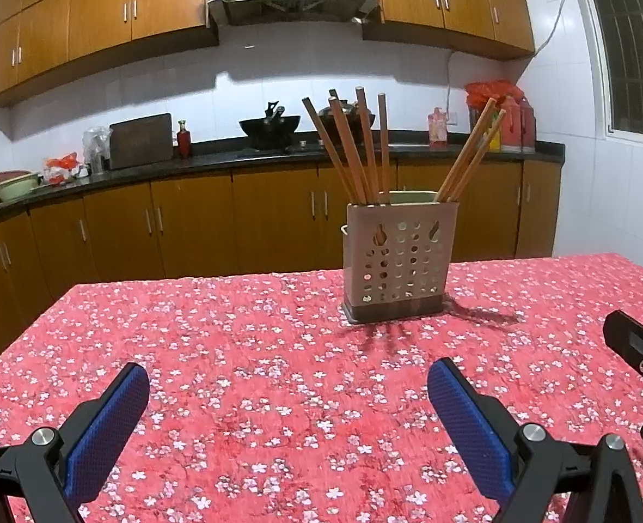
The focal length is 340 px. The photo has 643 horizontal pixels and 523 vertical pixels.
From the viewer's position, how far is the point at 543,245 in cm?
181.1

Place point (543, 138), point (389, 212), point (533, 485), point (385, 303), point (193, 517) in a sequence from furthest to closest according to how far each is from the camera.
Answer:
point (543, 138) → point (385, 303) → point (389, 212) → point (193, 517) → point (533, 485)

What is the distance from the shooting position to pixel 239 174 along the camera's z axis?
1398 mm

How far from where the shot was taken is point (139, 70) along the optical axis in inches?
63.19

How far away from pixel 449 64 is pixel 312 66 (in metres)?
0.953

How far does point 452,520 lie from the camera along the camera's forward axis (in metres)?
0.158

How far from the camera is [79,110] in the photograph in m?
1.598

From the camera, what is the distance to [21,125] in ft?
4.953

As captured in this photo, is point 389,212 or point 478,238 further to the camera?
point 478,238

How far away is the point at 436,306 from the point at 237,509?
13.11 inches

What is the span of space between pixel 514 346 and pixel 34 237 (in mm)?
1984

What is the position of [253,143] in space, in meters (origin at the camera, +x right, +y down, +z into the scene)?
(-0.340, -0.613, 1.643)

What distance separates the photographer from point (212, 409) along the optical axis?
26.2 cm

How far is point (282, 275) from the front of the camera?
20.79 inches

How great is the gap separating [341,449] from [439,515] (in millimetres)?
92

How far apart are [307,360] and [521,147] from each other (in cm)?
211.8

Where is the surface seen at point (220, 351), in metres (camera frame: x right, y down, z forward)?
(-0.109, 0.098, 0.346)

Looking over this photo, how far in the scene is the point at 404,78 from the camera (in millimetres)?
1888

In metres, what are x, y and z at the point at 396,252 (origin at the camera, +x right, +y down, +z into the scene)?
(0.084, -0.010, 0.374)

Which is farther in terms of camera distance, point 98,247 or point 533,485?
point 98,247

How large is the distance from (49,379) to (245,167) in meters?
1.257

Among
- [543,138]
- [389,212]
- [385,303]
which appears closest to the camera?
[389,212]

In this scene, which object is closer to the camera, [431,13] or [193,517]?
[193,517]
